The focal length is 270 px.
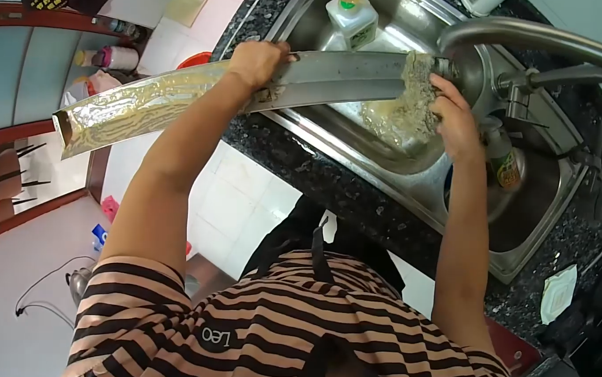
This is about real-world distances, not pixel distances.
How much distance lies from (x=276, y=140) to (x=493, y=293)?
624mm

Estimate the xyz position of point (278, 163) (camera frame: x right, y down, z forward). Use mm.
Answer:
(-45, -50, 540)

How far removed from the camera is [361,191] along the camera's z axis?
1.713 feet

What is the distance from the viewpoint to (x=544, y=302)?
1.446 feet

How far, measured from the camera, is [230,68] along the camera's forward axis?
41.4cm

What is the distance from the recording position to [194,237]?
1.646 meters

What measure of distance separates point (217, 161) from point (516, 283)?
4.763 feet

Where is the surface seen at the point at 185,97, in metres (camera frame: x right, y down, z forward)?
(-0.224, -0.178, 0.472)

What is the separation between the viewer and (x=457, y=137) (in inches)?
13.68

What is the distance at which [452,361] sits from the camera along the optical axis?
7.19 inches

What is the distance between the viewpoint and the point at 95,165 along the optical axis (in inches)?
69.00

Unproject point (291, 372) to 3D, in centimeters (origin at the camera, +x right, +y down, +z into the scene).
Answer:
(-0.8, 14.3, 17.7)

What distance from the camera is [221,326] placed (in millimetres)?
206

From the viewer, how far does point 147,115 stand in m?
0.451
